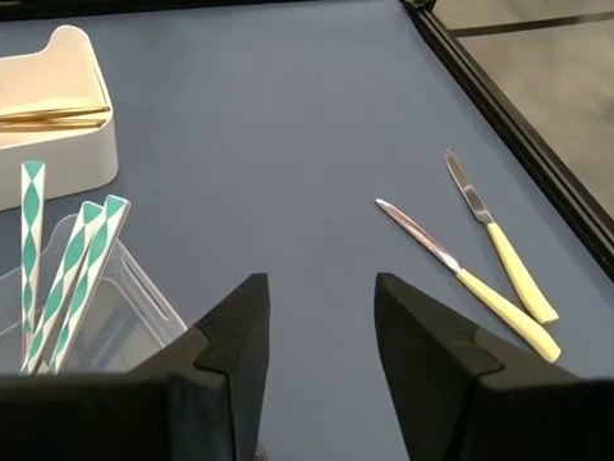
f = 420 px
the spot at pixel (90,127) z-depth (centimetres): 34.7
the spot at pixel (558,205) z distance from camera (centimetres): 50.3
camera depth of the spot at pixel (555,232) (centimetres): 48.4
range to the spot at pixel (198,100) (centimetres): 47.3
